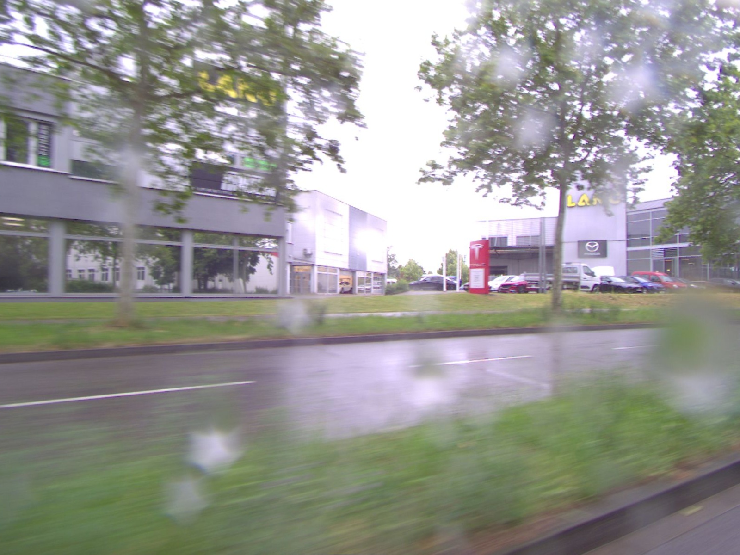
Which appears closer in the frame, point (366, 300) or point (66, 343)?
point (66, 343)

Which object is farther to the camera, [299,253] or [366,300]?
[299,253]

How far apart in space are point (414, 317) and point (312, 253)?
34771mm

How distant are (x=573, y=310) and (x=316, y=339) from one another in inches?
465

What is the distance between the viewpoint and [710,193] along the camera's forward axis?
2487cm

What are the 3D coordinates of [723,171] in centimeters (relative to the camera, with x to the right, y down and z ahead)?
(2025, -583, 2743)

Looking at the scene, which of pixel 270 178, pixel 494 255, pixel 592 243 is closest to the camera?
pixel 270 178

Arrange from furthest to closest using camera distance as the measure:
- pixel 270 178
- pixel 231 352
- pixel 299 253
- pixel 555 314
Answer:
pixel 299 253
pixel 555 314
pixel 270 178
pixel 231 352

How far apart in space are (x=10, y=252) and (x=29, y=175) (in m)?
2.87

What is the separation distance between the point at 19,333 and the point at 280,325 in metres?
5.50

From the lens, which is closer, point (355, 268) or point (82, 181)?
point (82, 181)

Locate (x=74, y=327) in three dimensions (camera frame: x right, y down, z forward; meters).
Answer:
(-6.44, 1.05, 9.57)

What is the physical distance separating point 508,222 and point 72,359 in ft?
203

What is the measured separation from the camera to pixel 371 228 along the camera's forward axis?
6319 centimetres

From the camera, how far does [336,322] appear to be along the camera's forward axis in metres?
11.9

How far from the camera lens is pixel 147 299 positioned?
19.2 metres

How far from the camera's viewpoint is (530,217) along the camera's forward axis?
207ft

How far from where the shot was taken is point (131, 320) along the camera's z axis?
398 inches

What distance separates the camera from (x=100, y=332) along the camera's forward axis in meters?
8.75

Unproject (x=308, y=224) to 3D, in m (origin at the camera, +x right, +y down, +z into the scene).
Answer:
(-6.52, -5.37, 47.57)

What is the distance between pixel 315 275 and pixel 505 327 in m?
35.4

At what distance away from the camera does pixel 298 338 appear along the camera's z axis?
10.3 m

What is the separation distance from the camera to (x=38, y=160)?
1683 cm
